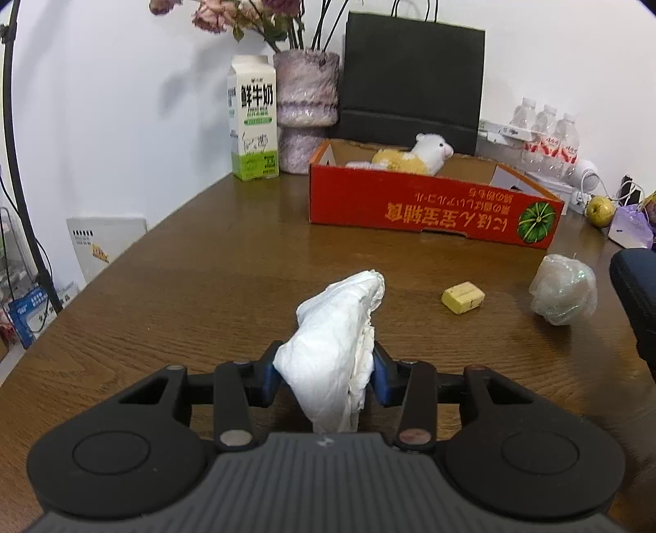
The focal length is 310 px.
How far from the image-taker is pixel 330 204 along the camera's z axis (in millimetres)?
339

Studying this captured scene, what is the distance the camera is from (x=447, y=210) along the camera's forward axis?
328 millimetres

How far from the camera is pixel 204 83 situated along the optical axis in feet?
1.895

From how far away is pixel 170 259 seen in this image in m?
0.282

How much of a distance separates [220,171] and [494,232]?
62.4 centimetres

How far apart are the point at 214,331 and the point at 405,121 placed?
1.561 ft

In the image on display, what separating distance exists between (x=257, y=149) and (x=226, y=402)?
1.670 ft

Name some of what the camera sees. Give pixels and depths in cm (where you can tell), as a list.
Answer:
- clear plastic ball (562, 289)
- yellow block (463, 297): 22.3 cm
- plush toy (414, 158): 44.3 cm
- worktop (204, 287): 24.5 cm
- red box (431, 209): 33.0 cm
- crumpled white tissue (336, 344): 11.8 cm

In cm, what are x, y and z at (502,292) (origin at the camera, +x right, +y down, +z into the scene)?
(16.4, 1.8, 25.2)

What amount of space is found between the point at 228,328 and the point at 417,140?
1.417 feet

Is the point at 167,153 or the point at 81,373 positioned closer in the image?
the point at 81,373

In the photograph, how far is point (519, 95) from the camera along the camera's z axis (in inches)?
19.85

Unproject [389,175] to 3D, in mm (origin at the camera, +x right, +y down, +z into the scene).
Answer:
(68, -104, 312)

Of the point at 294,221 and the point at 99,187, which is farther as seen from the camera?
the point at 99,187

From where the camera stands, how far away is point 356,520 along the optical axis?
0.037m

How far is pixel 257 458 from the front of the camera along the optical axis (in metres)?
0.052

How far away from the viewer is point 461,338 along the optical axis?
201 millimetres

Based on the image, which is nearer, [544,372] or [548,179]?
[544,372]
